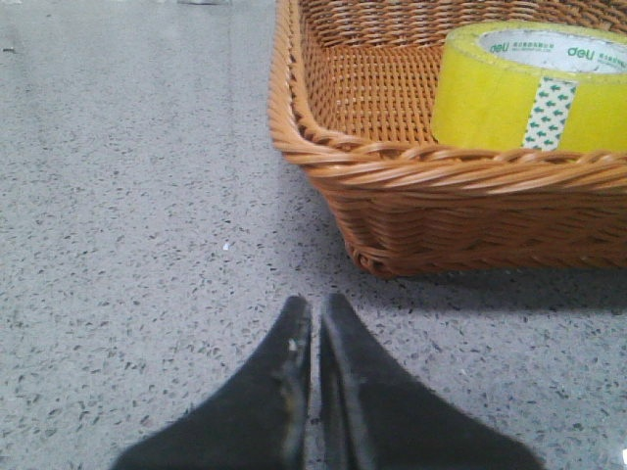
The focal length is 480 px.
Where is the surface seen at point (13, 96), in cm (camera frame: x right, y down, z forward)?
(-21.0, -8.3, 34.1)

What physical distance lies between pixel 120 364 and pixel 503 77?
0.19 metres

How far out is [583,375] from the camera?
0.16 m

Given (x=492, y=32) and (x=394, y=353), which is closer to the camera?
(x=394, y=353)

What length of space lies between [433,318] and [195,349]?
0.282ft

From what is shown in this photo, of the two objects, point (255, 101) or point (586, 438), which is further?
point (255, 101)

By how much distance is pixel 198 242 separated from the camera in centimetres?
21.2

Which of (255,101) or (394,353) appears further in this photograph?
(255,101)

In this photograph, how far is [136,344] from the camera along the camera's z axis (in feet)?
0.55

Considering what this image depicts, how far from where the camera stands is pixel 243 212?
0.23 m

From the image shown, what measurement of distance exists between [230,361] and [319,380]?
0.206 ft

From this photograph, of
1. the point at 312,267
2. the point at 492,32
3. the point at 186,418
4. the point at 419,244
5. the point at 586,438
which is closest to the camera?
the point at 186,418

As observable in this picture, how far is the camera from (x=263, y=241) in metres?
0.21

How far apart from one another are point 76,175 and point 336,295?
0.20 m

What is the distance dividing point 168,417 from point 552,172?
13.2cm

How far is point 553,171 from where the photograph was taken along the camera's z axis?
0.451ft

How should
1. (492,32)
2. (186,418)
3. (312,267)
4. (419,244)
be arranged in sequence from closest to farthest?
(186,418), (419,244), (312,267), (492,32)

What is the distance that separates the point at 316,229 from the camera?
22.1 centimetres

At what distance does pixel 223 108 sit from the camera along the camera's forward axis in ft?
1.10

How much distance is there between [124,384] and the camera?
15.3cm

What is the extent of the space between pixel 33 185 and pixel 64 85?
14.7 cm

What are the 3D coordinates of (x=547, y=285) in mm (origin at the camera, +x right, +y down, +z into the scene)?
(93, 28, 194)

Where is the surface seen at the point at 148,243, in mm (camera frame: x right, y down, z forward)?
(-72, 12, 210)
